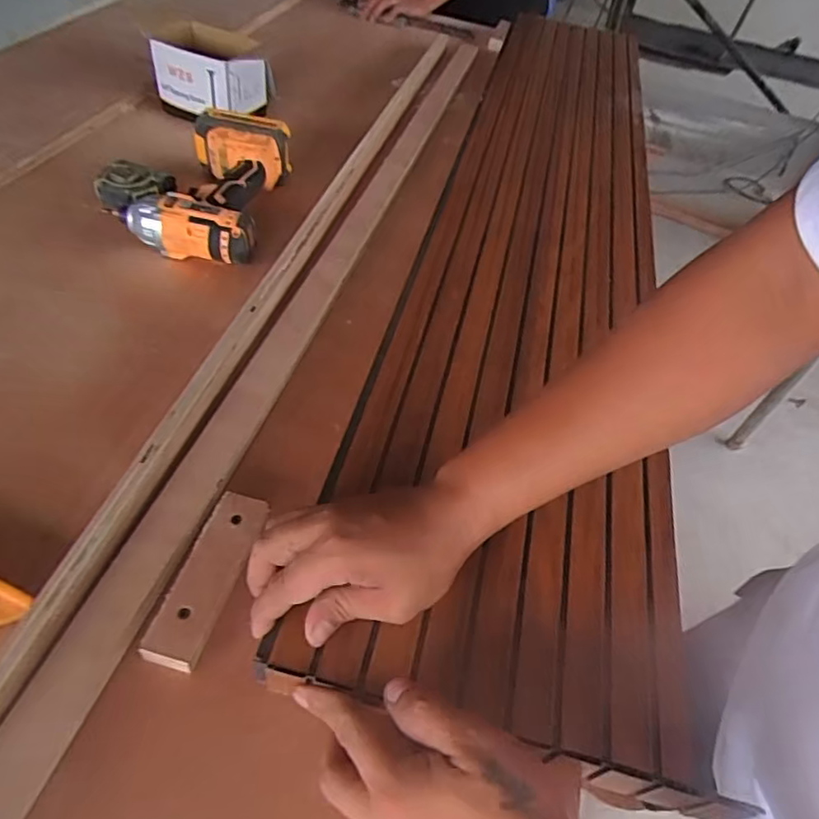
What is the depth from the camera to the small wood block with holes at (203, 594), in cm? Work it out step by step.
Edges: (252, 497), (161, 666)
True span parallel to the image plane ≈ 13.5 cm
Apparent span = √((252 - 161)² + (666 - 497)²) = 192 px
Focal length ≈ 600 px
Depth = focal length · true span / apparent span = 600 · 13.5 / 192 = 42.2 cm
